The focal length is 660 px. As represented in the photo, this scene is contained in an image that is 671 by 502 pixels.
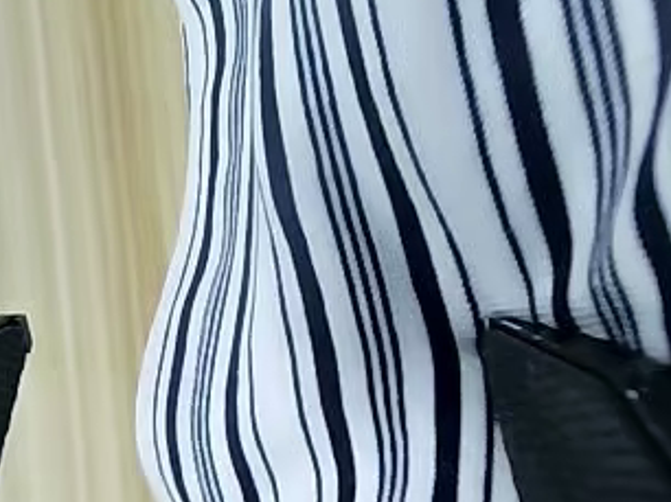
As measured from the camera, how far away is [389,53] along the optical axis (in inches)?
4.37

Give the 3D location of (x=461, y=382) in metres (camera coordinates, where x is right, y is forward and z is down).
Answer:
(0.020, 0.105, 0.021)

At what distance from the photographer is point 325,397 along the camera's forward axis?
13.0 centimetres

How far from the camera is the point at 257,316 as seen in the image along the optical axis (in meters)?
0.14

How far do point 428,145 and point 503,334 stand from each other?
0.03m

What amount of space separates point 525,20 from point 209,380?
0.366 feet

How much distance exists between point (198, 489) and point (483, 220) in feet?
0.38

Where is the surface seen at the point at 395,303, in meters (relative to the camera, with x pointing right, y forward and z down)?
(0.010, 0.116, 0.009)

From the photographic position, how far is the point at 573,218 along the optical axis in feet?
0.30

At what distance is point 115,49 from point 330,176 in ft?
0.47

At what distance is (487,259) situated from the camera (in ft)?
0.34

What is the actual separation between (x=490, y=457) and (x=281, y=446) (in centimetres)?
5.5

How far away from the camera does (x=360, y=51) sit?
0.12 meters

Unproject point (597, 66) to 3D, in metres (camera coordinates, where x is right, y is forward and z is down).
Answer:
(0.032, 0.087, -0.022)

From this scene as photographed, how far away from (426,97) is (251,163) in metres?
0.05

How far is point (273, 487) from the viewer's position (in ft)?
0.48

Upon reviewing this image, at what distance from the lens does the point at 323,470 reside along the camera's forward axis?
0.13 m

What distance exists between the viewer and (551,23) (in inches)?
3.59
